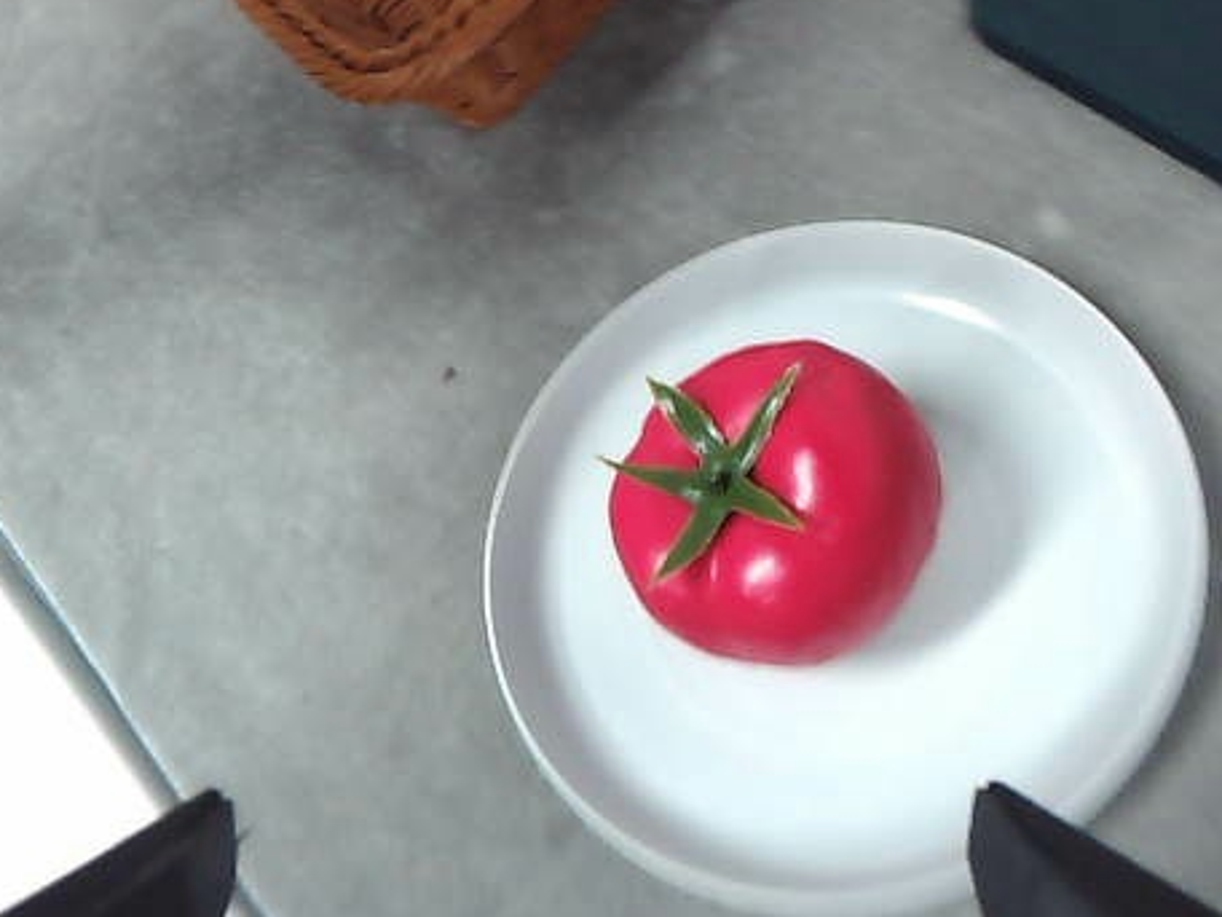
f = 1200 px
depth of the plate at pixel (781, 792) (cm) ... 31.2
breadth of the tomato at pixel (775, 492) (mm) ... 81
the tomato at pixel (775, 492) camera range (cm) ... 28.6
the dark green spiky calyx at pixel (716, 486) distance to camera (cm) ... 29.0
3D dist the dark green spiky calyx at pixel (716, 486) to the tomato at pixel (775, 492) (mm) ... 14
